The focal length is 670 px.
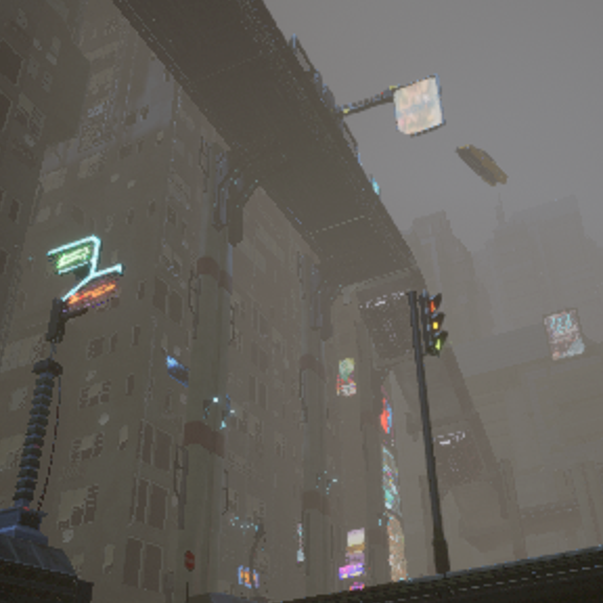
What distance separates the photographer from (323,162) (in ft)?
129

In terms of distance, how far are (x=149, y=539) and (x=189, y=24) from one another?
23693 mm

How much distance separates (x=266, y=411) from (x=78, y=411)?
15678mm

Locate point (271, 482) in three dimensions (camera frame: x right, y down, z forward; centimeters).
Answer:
(-182, 1271, 4626)

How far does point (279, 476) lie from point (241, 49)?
28549mm

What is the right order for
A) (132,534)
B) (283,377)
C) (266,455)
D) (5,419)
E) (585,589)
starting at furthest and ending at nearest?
(283,377) > (266,455) > (5,419) > (132,534) > (585,589)

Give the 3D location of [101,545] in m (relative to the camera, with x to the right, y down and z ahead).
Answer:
(-8.89, 11.39, 31.80)

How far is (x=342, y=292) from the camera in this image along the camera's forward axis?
159ft

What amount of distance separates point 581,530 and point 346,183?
151 ft

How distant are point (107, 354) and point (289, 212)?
44.0 feet

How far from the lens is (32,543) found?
16.5 meters

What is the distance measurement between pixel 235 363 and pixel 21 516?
31.5 m

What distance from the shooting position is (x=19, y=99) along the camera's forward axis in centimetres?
3812

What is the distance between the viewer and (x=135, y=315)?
3904cm

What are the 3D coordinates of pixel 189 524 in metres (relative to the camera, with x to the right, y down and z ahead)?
(-4.29, 9.07, 27.21)

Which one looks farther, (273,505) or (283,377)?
(283,377)

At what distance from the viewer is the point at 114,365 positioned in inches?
1486

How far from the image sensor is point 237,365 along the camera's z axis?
48538 mm

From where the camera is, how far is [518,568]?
13.0 m

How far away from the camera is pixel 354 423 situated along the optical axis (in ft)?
211

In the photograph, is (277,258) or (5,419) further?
(277,258)

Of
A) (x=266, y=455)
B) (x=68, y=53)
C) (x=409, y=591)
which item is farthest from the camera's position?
(x=266, y=455)

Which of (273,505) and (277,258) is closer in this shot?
(273,505)
